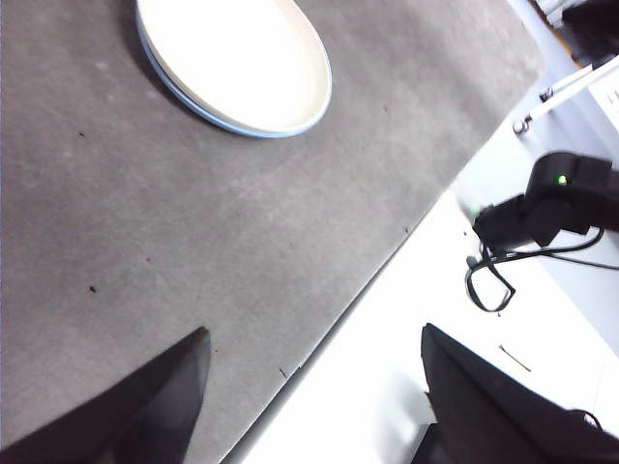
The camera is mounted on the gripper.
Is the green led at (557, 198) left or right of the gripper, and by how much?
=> Right: 9.6 inches
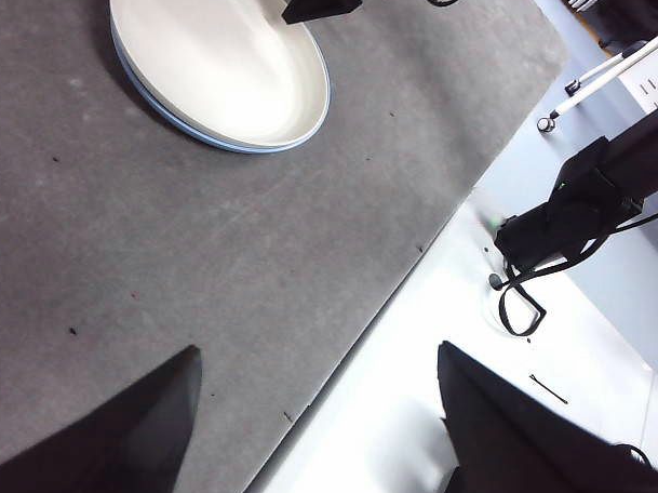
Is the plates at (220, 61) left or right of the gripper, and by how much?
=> Left: 3.6 inches
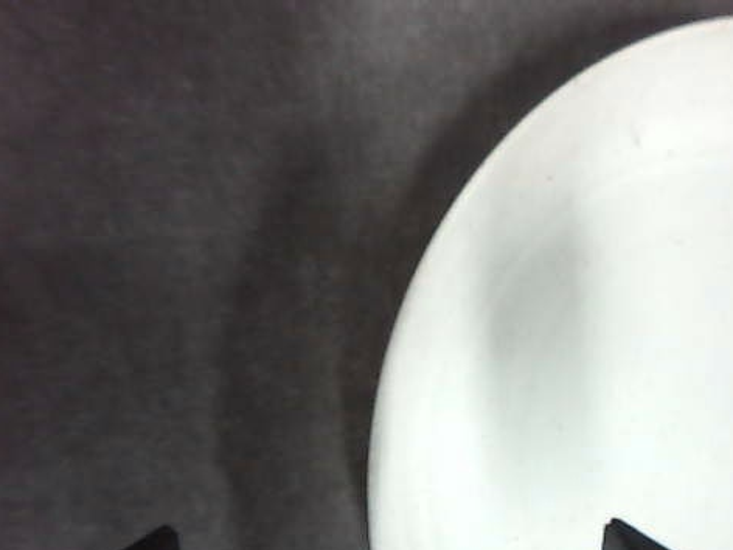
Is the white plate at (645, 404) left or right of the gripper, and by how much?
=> Right: 2.5 inches
